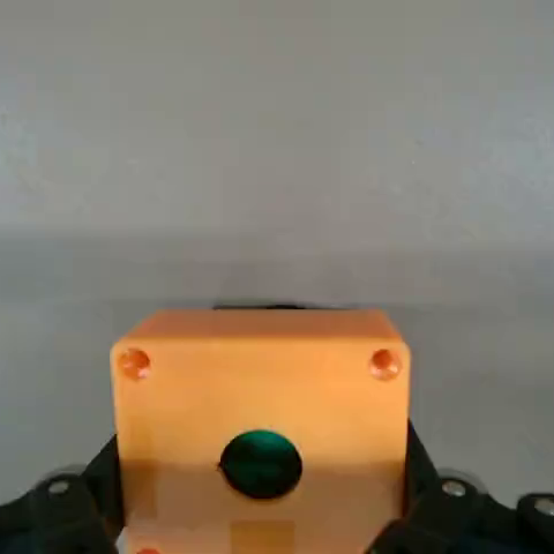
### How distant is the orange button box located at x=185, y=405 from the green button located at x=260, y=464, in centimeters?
2.6

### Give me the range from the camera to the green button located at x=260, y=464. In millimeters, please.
121

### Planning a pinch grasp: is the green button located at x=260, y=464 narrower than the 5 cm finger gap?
Yes

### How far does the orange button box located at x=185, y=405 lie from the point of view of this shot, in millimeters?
118

